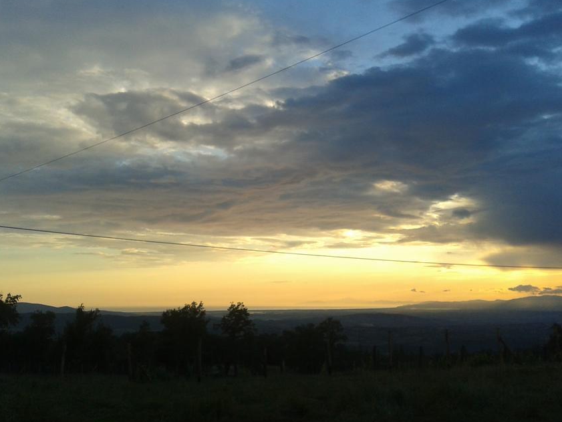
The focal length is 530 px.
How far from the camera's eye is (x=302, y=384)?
17.5m

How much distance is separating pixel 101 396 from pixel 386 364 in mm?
17226

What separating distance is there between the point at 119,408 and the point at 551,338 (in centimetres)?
4377

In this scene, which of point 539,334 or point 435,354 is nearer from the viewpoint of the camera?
point 435,354

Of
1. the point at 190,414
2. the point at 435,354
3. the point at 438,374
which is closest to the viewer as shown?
the point at 190,414

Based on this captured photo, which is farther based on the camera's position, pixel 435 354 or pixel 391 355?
pixel 435 354

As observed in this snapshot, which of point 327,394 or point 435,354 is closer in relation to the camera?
point 327,394

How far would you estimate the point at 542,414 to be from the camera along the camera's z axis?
36.8ft

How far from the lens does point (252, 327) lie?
58886 millimetres

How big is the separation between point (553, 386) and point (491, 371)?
4388mm

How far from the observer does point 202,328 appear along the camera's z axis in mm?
47943

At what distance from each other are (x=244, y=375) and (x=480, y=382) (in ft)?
40.2

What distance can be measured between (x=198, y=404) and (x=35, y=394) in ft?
18.7

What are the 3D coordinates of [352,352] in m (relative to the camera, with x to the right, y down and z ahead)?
(7.20, 14.31, 54.04)

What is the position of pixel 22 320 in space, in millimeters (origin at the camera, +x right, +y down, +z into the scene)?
(-25362, 10702, 52154)

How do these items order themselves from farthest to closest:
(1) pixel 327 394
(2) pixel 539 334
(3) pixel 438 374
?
(2) pixel 539 334, (3) pixel 438 374, (1) pixel 327 394

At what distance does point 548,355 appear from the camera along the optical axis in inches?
1084

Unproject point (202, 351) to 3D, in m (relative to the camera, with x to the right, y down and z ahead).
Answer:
(-7.00, 12.57, 47.78)

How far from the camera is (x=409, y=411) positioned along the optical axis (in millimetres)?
11497

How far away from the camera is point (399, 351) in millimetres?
35402

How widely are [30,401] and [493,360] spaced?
20.8 meters

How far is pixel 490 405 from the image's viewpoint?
39.9 ft

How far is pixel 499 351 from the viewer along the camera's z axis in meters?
25.1
